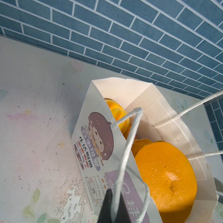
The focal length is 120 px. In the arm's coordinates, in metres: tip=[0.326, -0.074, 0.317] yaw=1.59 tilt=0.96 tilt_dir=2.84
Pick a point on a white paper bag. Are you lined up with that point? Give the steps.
White paper bag: at (93, 135)
Going straight down, the gripper lands at: (65, 185)
Error right in the image ≈ 0.006 m
Error up in the image ≈ 0.068 m
Image right, in the arm's axes = (cos(yaw), sin(yaw)) = (cos(1.59), sin(1.59)) = (-0.019, 1.000)
Image up, in the arm's axes = (-sin(yaw), cos(yaw)) = (-1.000, -0.019)
Move = error right × image right + error up × image up = 0.006 × (-0.019, 1.000) + 0.068 × (-1.000, -0.019) = (-0.068, 0.005) m
Goal = tip + move = (0.326, -0.074) + (-0.068, 0.005) = (0.258, -0.069) m
Distance to move = √((-0.068)² + 0.005²) = 0.068 m
Lined up (within 0.02 m)? 0.068 ≥ 0.02, so no
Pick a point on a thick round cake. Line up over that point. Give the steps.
Thick round cake: at (165, 174)
Going straight down, the gripper lands at: (65, 185)
Error right in the image ≈ 0.093 m
Error up in the image ≈ 0.015 m
Image right, in the arm's axes = (cos(yaw), sin(yaw)) = (cos(1.59), sin(1.59)) = (-0.019, 1.000)
Image up, in the arm's axes = (-sin(yaw), cos(yaw)) = (-1.000, -0.019)
Move = error right × image right + error up × image up = 0.093 × (-0.019, 1.000) + 0.015 × (-1.000, -0.019) = (-0.017, 0.093) m
Goal = tip + move = (0.326, -0.074) + (-0.017, 0.093) = (0.309, 0.019) m
Distance to move = √((-0.017)² + 0.093²) = 0.095 m
Already lined up (within 0.02 m)? 0.095 ≥ 0.02, so no
